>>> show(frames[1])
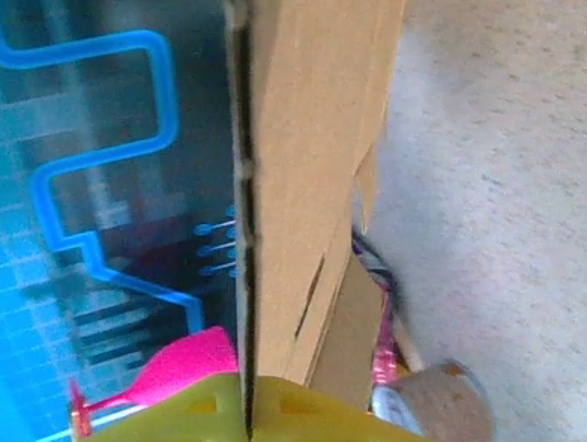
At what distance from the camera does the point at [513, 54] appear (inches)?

13.2 inches

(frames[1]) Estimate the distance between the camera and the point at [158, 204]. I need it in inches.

25.1 inches

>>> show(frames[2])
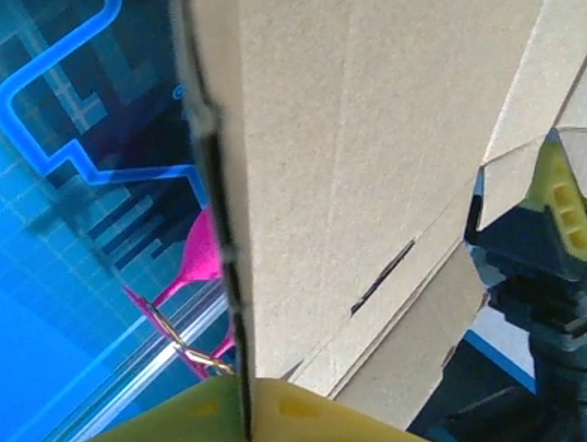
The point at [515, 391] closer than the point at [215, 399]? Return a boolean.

false

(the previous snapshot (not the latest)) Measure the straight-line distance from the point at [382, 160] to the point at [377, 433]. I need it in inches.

17.5 inches

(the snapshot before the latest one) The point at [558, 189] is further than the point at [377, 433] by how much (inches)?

10.3 inches

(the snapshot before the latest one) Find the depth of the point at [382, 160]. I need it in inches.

20.0 inches

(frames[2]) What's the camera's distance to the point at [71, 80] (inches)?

20.2 inches

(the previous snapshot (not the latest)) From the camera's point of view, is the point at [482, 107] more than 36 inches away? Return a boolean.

false

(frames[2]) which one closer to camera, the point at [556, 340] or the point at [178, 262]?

the point at [556, 340]

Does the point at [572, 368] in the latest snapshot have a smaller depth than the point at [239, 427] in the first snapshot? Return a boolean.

false

